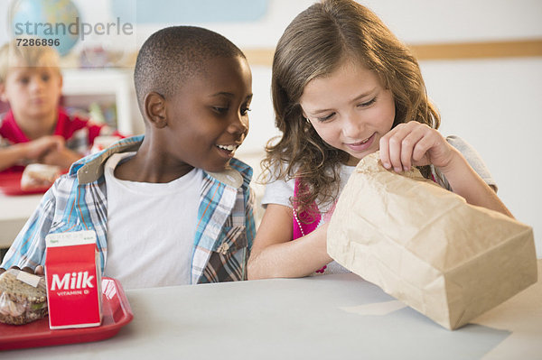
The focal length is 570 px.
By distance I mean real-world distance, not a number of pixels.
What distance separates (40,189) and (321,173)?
105 centimetres

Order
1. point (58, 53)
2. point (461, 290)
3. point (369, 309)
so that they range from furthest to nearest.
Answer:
point (58, 53) > point (369, 309) > point (461, 290)

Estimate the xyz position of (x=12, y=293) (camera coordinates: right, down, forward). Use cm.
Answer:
(-35, 16, 78)

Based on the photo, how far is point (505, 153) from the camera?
142 inches

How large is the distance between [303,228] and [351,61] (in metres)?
0.38

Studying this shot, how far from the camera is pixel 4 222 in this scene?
1.49 meters

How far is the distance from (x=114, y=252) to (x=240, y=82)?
0.46 m

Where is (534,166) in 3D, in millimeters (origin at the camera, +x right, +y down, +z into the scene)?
(1659, -85, 3592)

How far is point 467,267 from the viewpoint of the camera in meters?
0.66

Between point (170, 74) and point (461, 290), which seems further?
point (170, 74)

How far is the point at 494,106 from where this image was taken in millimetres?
3633

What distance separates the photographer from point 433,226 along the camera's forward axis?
0.69 meters

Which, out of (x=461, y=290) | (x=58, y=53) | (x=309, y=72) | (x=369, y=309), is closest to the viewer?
(x=461, y=290)

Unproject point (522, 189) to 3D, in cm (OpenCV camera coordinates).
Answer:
(157, 6, 355)

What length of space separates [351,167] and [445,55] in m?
2.59

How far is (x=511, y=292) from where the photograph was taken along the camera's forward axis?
0.72m

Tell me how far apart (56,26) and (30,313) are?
3.04 m

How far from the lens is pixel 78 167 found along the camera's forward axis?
122 cm

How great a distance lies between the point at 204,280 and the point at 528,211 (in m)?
2.84

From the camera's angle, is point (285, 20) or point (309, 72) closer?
point (309, 72)

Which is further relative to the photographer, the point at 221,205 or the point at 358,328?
the point at 221,205

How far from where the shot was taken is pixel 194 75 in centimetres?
124

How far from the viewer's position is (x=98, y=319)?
2.44 ft
